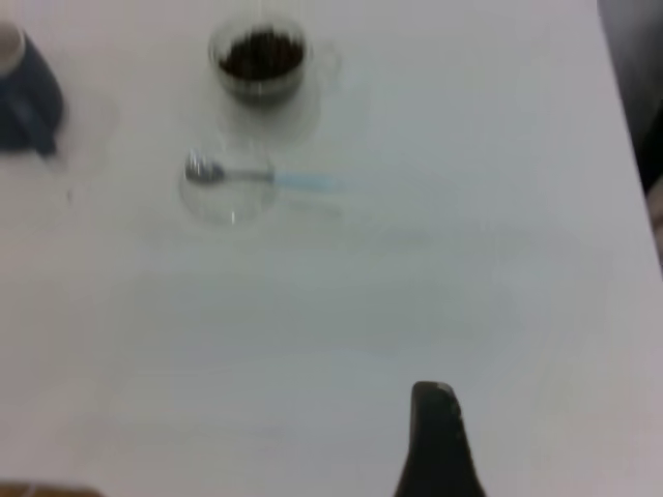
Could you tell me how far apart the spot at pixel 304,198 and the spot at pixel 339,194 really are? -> My estimate is 3.2 cm.
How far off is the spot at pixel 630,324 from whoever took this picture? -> Somewhere near 50.4 cm.
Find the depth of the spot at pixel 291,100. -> It's about 58.5 cm away.
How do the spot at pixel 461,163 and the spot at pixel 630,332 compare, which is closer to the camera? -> The closer one is the spot at pixel 630,332.
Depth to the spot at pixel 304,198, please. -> Depth: 56.1 cm.
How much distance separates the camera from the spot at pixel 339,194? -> 56.3 cm, roughly.
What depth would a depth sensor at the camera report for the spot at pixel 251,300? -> The spot at pixel 251,300 sits about 51.3 cm away.
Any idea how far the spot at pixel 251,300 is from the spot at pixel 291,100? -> Around 19.6 cm, point to point.
